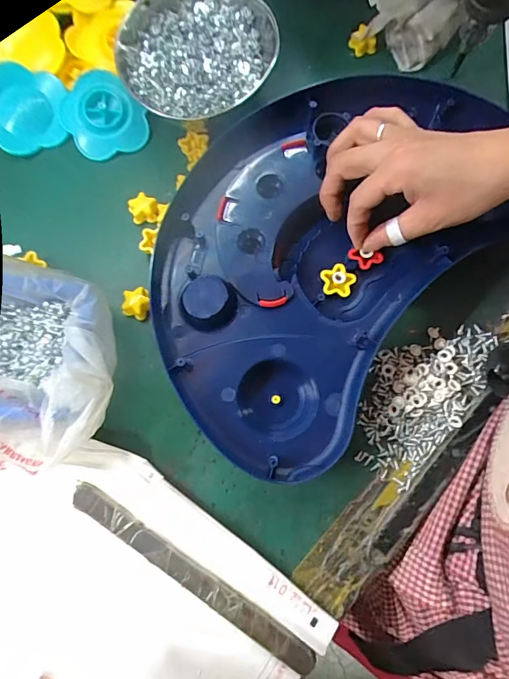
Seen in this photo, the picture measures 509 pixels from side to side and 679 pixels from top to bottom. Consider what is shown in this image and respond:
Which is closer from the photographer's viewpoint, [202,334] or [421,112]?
[202,334]

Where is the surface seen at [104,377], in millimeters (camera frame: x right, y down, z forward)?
(-100, 25, 273)

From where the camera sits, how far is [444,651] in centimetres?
28.4

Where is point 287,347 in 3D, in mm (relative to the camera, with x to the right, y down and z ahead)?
(24, 6, 301)

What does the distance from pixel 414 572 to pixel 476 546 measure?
0.047 m

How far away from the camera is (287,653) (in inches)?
10.97

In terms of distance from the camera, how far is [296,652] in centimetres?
27.9

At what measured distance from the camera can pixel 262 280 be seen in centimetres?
31.0

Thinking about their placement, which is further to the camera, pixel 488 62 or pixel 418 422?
pixel 488 62

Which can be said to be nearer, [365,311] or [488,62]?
[365,311]

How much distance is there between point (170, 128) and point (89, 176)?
0.086m

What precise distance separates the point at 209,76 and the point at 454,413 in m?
0.337

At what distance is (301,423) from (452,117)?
0.922 feet

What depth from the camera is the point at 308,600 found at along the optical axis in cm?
28.6

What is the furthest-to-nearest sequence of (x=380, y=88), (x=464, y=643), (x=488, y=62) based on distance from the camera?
1. (x=488, y=62)
2. (x=380, y=88)
3. (x=464, y=643)

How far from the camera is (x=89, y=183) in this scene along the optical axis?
0.375 metres

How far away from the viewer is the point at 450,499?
29.7 centimetres

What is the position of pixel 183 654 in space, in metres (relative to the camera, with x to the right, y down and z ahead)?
(-0.049, 0.217, 0.282)

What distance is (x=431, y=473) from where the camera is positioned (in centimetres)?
30.9

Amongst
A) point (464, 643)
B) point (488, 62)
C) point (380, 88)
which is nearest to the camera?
point (464, 643)

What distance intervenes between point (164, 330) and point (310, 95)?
0.221m

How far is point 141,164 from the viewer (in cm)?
37.2

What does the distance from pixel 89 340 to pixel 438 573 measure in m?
0.292
